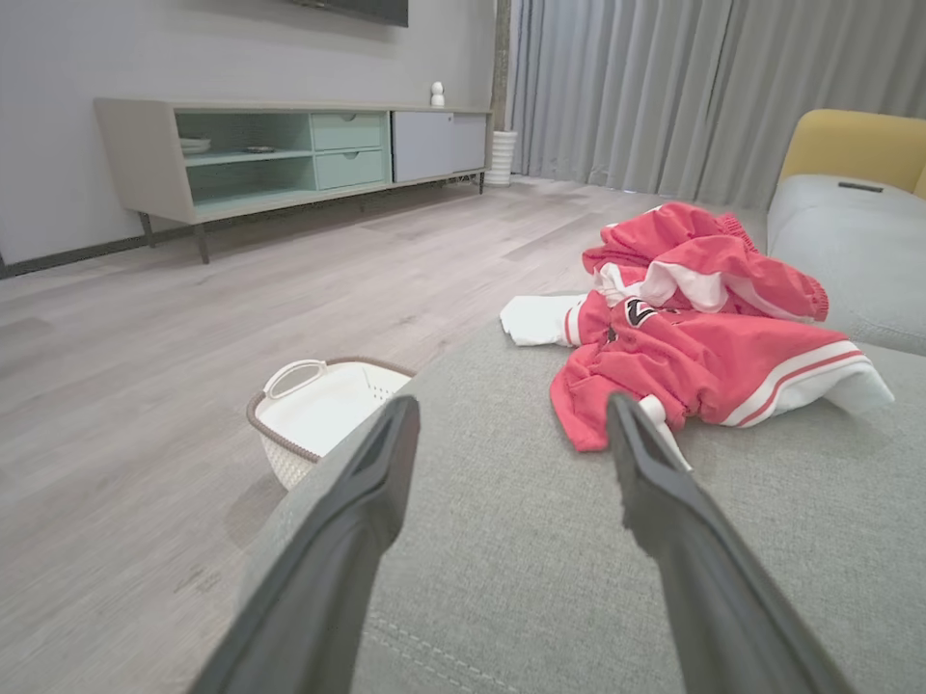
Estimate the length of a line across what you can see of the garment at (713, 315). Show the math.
Physical span ≈ 26.2 cm
Edge pixels: (516, 344), (828, 299)
Apparent span = √((828 − 516)² + (344 − 299)²) = 315 px
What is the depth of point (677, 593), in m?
0.070
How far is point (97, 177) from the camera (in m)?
1.586
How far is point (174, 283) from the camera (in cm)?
148.6
